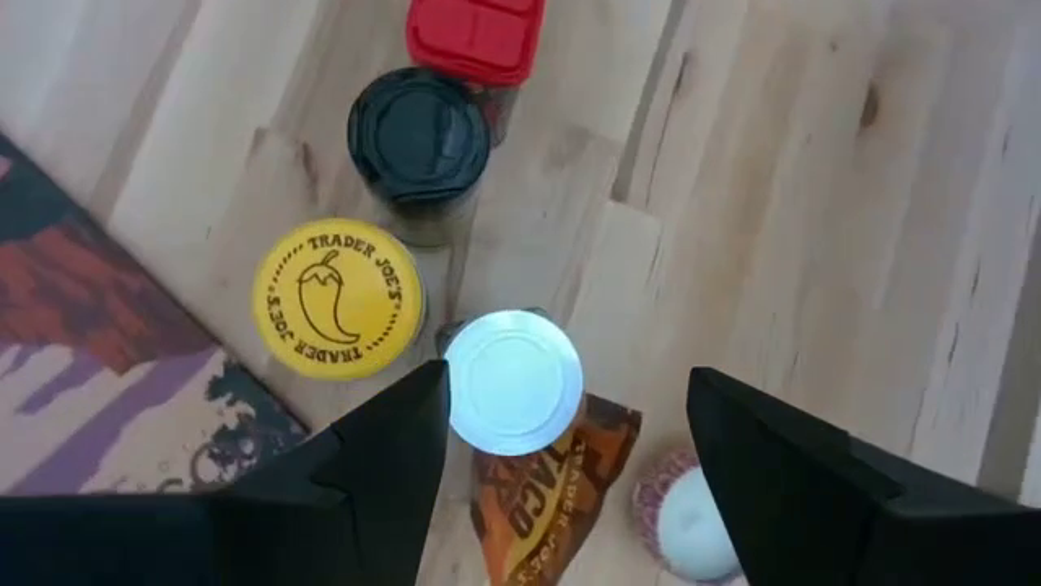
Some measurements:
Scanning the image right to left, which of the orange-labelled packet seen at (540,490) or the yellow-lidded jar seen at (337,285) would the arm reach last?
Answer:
The yellow-lidded jar
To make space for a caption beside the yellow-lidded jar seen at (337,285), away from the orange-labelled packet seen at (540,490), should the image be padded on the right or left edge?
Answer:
Left
